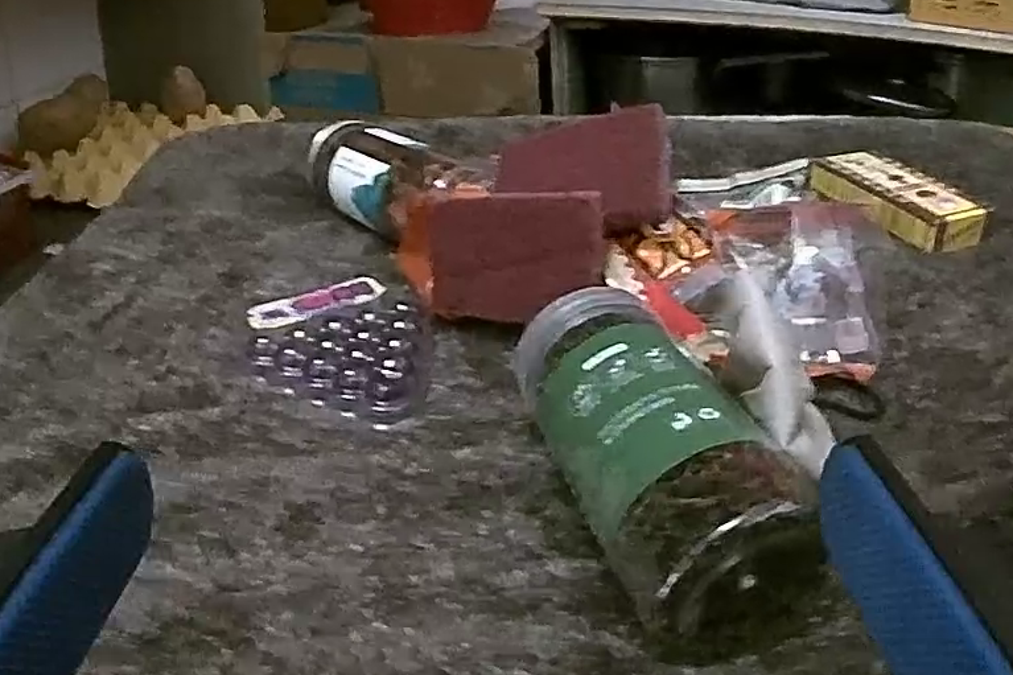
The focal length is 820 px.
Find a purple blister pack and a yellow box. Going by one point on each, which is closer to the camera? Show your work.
Purple blister pack: at (344, 366), depth ≈ 33.7 cm
Yellow box: at (898, 201), depth ≈ 44.7 cm
Depths: 33.7 < 44.7
Closer to the camera: purple blister pack
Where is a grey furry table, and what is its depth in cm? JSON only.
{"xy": [350, 637], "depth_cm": 21.0}
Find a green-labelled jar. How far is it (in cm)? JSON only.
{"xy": [654, 452], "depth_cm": 20.8}
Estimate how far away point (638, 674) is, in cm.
19.3
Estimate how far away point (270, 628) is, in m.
0.21
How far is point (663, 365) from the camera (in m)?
0.24
